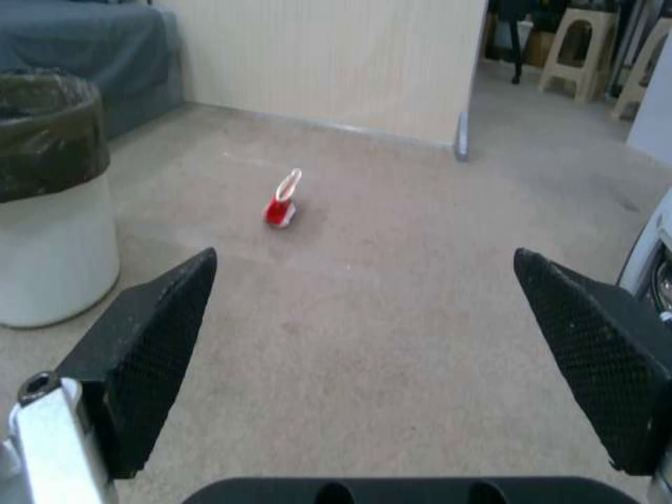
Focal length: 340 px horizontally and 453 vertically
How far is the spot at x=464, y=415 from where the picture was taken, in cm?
49.2 cm

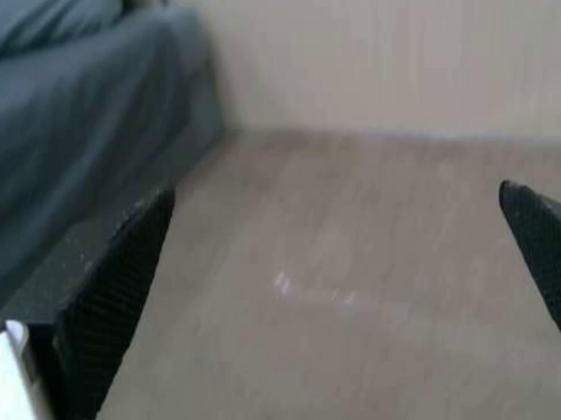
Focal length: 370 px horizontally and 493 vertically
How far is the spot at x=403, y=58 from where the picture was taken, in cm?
79.7 cm

